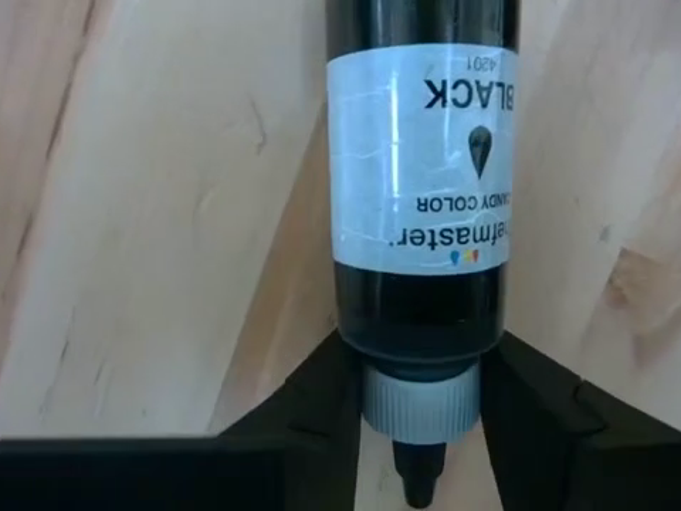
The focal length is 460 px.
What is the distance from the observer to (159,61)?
93 mm

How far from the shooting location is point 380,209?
77 millimetres

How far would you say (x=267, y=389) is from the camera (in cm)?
11.1

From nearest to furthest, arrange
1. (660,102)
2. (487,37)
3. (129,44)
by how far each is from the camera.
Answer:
1. (487,37)
2. (129,44)
3. (660,102)

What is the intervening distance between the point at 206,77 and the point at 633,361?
0.137m

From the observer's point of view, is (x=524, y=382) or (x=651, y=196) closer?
(x=524, y=382)

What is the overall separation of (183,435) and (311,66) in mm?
88

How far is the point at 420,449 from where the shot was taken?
0.091m

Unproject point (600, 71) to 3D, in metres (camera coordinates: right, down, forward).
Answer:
(0.065, -0.046, 0.109)

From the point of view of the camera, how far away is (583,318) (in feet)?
0.404

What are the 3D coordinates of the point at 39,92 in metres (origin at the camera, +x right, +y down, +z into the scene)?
(-0.056, -0.030, 0.091)

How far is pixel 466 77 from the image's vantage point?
7.0 cm

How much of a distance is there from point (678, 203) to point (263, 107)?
0.115 meters

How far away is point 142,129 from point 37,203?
2.5 cm

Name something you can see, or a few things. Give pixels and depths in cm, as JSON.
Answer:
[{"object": "black food-colour bottle", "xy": [427, 185], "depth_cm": 7.3}]

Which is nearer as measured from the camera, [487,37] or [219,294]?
[487,37]

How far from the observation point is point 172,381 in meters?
0.106

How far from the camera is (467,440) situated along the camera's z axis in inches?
4.90
